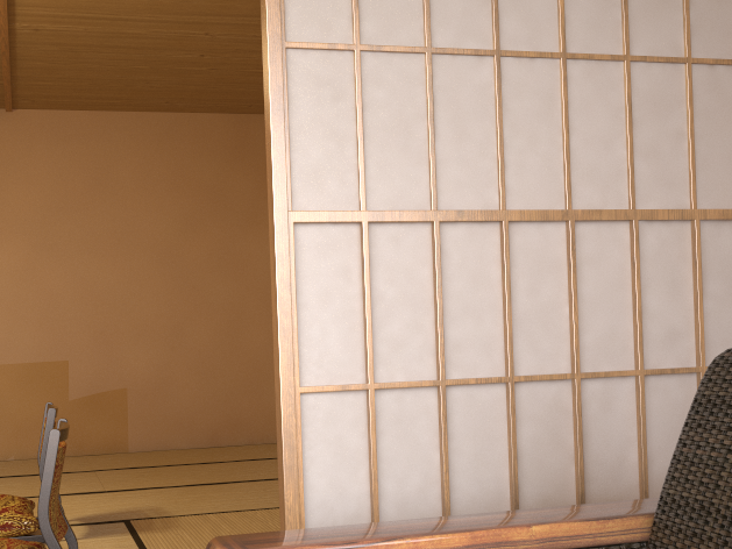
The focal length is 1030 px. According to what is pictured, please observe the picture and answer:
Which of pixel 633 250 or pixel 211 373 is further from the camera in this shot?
pixel 211 373

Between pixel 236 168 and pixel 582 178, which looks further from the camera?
pixel 236 168

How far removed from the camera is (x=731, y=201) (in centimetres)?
351

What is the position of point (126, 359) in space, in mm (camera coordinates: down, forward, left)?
(623, 7431, 1752)

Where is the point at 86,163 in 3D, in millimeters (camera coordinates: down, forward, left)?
(-807, 7441, 2027)

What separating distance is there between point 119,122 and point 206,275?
1280 millimetres

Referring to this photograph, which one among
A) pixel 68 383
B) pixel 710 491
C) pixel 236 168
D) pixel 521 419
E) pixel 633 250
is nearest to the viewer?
pixel 710 491

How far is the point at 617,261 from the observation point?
317 centimetres

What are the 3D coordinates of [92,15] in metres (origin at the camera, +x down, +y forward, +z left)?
(-1.34, 5.36, 1.42)

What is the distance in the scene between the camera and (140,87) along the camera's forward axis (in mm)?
6892

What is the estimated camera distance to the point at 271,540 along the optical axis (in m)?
1.33

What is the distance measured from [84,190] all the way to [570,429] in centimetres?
551

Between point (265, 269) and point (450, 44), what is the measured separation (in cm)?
495

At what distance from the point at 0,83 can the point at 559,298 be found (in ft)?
16.2

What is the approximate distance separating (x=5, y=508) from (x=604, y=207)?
260 centimetres

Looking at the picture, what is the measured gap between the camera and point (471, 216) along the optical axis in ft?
6.11

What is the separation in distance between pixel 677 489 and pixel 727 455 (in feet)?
0.31

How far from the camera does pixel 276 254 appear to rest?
1.74 meters

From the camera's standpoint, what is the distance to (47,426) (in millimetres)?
4089

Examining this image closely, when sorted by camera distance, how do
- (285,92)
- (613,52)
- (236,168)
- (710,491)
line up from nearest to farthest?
(710,491) < (285,92) < (613,52) < (236,168)

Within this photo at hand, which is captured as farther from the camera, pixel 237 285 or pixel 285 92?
pixel 237 285

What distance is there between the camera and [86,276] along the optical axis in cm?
738

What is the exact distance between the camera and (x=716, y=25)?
3628 millimetres
